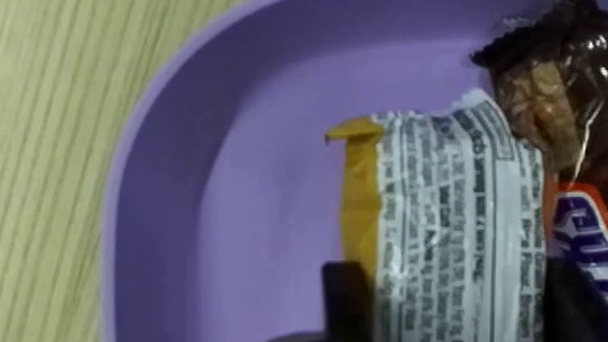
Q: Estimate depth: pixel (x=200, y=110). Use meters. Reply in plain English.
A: Pixel (x=200, y=110) has a depth from the camera of 0.214 m.
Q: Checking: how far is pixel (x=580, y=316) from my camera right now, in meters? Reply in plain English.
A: Looking through the camera, pixel (x=580, y=316) is about 0.139 m away.
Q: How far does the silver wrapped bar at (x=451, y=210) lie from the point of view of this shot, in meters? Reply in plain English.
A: From the viewpoint of this photo, the silver wrapped bar at (x=451, y=210) is 0.155 m away.
